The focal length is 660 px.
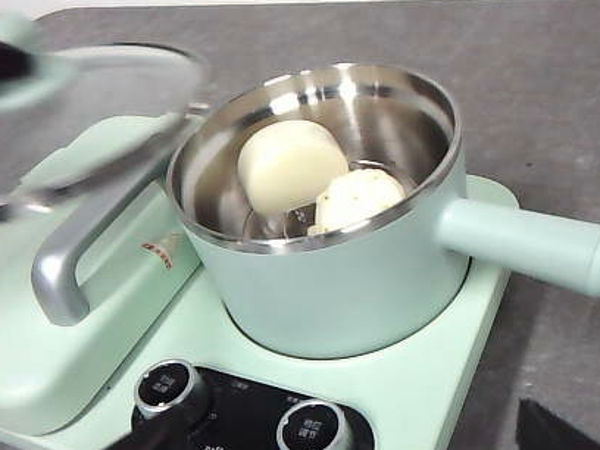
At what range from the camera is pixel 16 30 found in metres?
0.306

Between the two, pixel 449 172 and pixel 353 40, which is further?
pixel 353 40

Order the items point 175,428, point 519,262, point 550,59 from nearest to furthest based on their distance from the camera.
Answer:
point 175,428
point 519,262
point 550,59

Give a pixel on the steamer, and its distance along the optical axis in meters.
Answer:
[337, 284], 0.309 meters

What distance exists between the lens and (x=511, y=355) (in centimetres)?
38.1

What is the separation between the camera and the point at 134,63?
0.387m

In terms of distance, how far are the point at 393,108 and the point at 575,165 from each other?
19.3cm

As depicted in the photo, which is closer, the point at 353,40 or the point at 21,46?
the point at 21,46

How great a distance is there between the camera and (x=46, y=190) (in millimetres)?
322

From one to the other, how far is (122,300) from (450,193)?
0.191 meters

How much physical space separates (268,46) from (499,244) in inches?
21.54

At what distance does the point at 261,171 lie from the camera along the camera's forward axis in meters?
0.378

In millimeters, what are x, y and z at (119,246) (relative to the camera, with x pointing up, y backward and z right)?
(-13, -398, -105)

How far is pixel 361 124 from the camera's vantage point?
39.7 centimetres

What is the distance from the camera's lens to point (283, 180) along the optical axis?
0.380 m

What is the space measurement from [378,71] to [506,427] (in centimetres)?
21.1

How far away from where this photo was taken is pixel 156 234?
0.407m

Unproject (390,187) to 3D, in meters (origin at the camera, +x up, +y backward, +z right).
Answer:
(0.019, -0.337, 0.046)
